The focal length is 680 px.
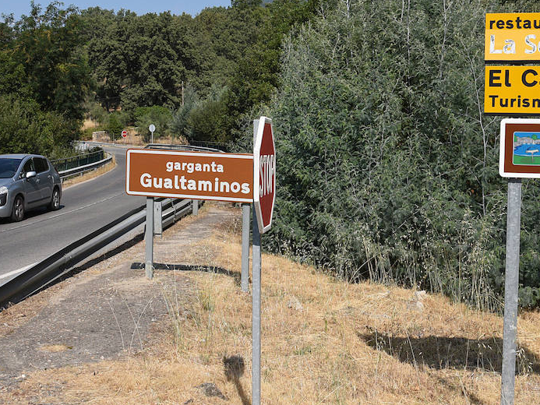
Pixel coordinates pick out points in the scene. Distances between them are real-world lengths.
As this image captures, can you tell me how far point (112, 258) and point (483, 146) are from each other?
664 cm

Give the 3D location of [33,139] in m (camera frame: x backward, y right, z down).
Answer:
(-37.83, -12.72, -3.42)

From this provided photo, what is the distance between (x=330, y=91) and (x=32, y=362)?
866 centimetres

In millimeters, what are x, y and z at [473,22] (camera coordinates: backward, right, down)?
(-13051, 4007, -3554)

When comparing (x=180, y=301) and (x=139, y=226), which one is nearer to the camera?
(x=180, y=301)

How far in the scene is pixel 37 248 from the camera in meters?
14.3

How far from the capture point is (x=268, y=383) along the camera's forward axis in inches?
238

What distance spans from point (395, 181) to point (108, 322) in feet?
17.7

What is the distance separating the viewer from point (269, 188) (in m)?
4.94

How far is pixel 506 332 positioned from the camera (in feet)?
17.9

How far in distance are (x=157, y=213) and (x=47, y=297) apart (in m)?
3.76

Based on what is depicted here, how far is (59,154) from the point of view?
46354mm

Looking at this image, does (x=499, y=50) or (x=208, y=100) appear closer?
(x=499, y=50)

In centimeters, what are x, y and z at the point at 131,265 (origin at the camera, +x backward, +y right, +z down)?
(-1115, -221, 101)

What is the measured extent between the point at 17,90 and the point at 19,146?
598 inches

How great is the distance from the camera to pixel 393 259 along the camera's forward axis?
39.5 feet

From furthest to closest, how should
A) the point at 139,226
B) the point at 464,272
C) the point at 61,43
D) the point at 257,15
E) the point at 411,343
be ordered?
the point at 257,15
the point at 61,43
the point at 139,226
the point at 464,272
the point at 411,343

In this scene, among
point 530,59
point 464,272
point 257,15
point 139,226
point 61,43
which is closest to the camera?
point 530,59

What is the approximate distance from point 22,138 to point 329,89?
27.0 m

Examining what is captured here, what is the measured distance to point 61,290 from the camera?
9.49m

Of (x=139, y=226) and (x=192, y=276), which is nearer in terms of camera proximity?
(x=192, y=276)

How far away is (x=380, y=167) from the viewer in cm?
1179

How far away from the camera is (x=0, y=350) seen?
6.92 meters
